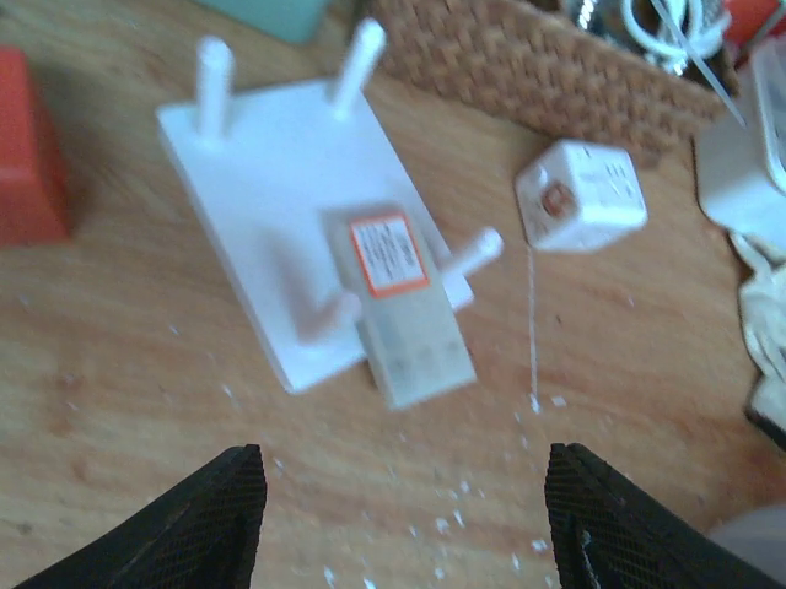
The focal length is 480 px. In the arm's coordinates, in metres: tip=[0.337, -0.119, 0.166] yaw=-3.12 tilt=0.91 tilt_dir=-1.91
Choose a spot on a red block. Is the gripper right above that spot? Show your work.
Red block: at (33, 214)
Where the gripper would land: (273, 482)
Gap right in the picture: about -0.112 m
Gap up in the picture: about 0.099 m
Picture right, in the arm's axes = (cos(yaw), sin(yaw)) = (cos(-3.12), sin(-3.12)) = (-1.000, -0.022)
Picture up, in the arm's axes = (-sin(yaw), cos(yaw)) = (0.022, -1.000)
Move = gap right * picture right + gap up * picture up = -0.112 * (-1.000, -0.022) + 0.099 * (0.022, -1.000) = (0.114, -0.097) m
New position = tip + move = (0.337, -0.119) + (0.114, -0.097) = (0.451, -0.216) m
Length of the move = sqrt(0.114^2 + (-0.097)^2) = 0.150 m
Lined up (within 0.02 m)? 0.150 >= 0.02, so no
